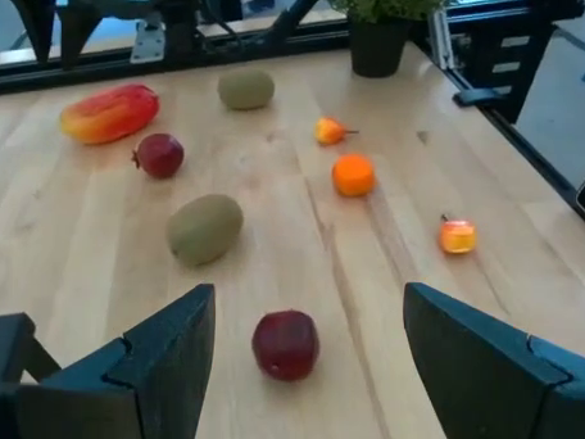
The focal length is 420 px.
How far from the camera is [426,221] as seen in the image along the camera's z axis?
1.262 feet

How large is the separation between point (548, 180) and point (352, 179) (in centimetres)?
19.6

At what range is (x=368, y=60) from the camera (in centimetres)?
56.9

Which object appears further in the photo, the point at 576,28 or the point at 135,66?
the point at 576,28

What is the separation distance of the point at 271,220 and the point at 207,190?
8.3cm

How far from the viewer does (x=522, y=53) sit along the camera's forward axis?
0.705 metres

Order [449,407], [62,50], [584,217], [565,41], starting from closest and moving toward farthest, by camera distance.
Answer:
[449,407], [584,217], [62,50], [565,41]

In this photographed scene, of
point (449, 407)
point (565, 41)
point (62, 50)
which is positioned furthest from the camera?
point (565, 41)

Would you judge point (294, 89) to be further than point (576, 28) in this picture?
No

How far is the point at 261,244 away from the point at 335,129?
0.568 feet

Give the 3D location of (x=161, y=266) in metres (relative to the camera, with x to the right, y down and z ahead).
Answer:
(-0.116, 0.041, 0.359)

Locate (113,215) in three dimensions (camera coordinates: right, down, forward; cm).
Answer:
(-18.1, -0.5, 40.9)

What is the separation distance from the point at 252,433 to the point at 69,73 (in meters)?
0.594

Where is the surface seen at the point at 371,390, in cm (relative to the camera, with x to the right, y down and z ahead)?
(5.2, 11.3, 27.4)

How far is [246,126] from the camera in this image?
1.682 feet

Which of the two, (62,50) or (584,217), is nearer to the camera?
(584,217)

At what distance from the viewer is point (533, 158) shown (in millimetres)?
443

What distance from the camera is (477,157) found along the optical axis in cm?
44.9

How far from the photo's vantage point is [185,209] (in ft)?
1.142

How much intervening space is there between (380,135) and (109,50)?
1.562 feet

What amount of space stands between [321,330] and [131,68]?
0.520 meters

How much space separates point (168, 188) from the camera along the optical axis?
17.16 inches

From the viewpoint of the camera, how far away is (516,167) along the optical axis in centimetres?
43.4
